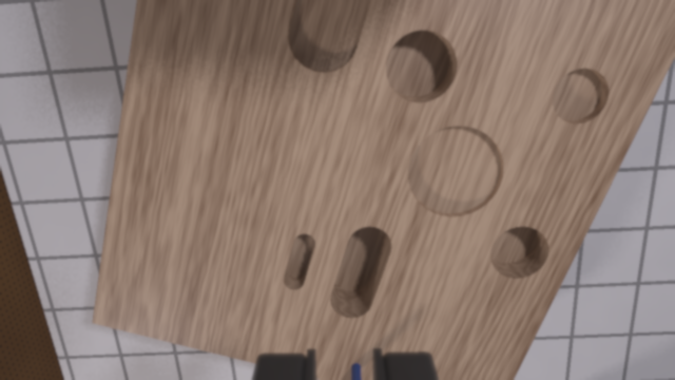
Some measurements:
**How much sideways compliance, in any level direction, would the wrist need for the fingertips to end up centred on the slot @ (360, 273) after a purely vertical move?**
Around 4.2 cm

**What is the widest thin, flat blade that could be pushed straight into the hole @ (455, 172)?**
Around 4.1 cm

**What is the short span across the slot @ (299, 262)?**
Around 1.0 cm

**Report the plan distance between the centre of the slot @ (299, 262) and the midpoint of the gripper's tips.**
Around 4.2 cm

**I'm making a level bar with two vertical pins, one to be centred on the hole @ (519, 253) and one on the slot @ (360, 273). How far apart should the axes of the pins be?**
Around 7.4 cm

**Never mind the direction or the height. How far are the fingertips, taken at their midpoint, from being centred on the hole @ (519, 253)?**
Around 8.5 cm

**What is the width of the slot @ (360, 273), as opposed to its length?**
Around 2.1 cm

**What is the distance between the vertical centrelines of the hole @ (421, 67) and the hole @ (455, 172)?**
Around 4.8 cm

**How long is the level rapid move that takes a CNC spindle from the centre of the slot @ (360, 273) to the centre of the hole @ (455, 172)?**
Around 6.4 cm

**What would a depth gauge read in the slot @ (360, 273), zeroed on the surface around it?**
Around 2.5 cm

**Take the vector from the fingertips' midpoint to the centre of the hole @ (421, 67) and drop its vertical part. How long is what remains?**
Around 6.1 cm

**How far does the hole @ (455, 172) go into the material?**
Around 0.4 cm

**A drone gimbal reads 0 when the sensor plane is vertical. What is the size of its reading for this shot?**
Around 71 degrees

